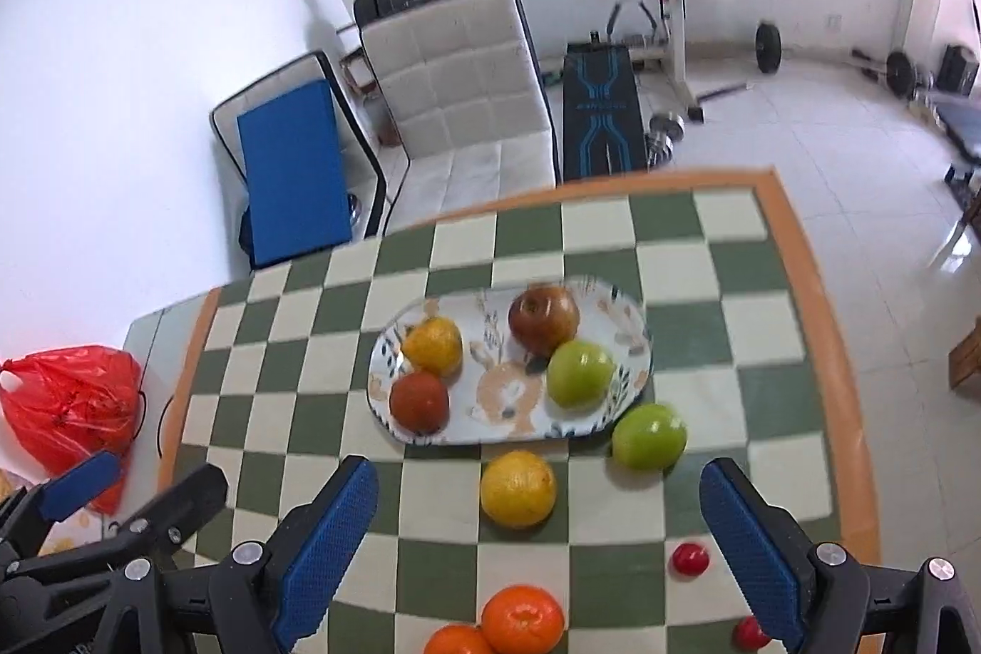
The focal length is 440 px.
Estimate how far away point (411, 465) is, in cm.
39.9
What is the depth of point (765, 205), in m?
0.456
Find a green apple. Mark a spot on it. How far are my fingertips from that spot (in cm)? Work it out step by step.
Where the fingertips would meet: at (540, 460), depth ≈ 12.9 cm
Green apple: at (649, 436), depth ≈ 32.3 cm
Ahead = object depth - fingertip depth = 32.3 - 12.9 = 19.4 cm
Right of the fingertips ≈ 8.5 cm
Down from the fingertips ≈ 3.8 cm
Distance = sqrt(ahead^2 + right^2 + down^2) = sqrt(19.4^2 + 8.5^2 + 3.8^2) = 21.5 cm
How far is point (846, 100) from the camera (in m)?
1.546
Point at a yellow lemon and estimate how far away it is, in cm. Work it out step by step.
Position in the image: (517, 488)
Edges: (479, 490), (557, 490)
Size in pixels = 557 - 479 = 78 px
Physical size ≈ 6.2 cm
Distance = focal length * physical size / size in pixels = 440 * 6.2 / 78 = 35.0 cm
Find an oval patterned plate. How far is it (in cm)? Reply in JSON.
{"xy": [493, 402], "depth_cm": 40.5}
